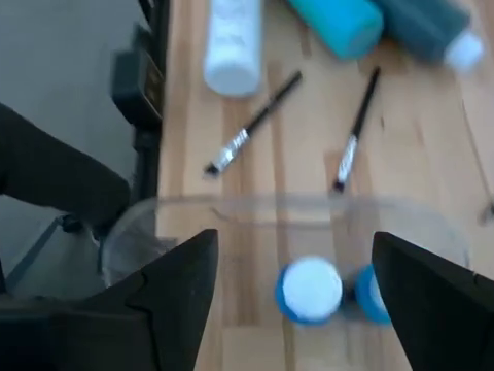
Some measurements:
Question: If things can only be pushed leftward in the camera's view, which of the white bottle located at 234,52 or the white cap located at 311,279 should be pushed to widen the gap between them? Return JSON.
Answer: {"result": "the white bottle"}

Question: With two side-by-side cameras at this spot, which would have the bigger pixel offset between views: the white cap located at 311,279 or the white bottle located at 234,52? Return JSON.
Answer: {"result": "the white cap"}

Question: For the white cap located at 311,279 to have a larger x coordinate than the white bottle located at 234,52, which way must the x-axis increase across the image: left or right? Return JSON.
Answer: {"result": "right"}

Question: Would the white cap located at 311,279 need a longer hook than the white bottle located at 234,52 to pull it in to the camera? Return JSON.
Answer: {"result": "no"}

